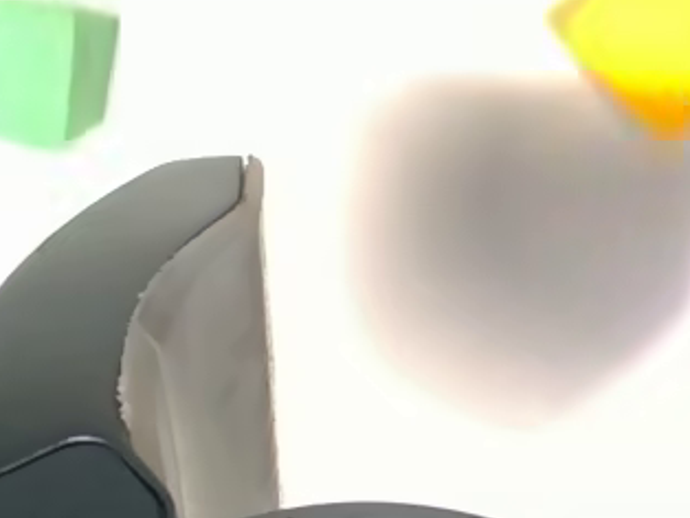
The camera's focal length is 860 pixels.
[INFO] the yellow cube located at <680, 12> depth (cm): 22.0
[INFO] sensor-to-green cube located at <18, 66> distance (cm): 21.5
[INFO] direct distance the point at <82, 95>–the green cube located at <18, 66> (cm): 1.9
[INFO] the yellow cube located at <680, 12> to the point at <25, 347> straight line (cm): 19.2
